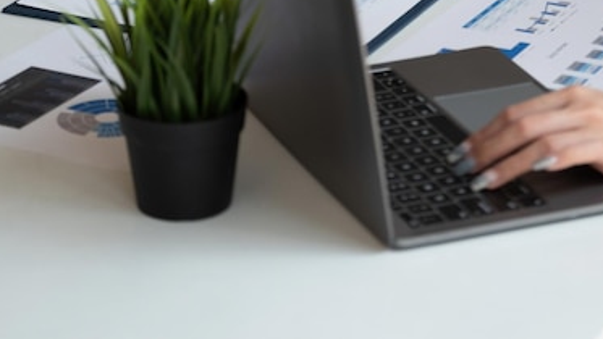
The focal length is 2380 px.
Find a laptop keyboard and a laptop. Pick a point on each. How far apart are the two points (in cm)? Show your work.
Laptop keyboard: at (429, 162), depth ≈ 159.5 cm
Laptop: at (364, 96), depth ≈ 147.2 cm
Gap across the image ≈ 6.2 cm
Depth gap = 159.5 − 147.2 = 12.3 cm
Straight-line distance = √(gap across the image² + depth gap²) = √(6.2² + 12.3²) = 13.8 cm
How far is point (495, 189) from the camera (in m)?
1.575
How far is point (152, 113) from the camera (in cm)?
154.1
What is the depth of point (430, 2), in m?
1.857
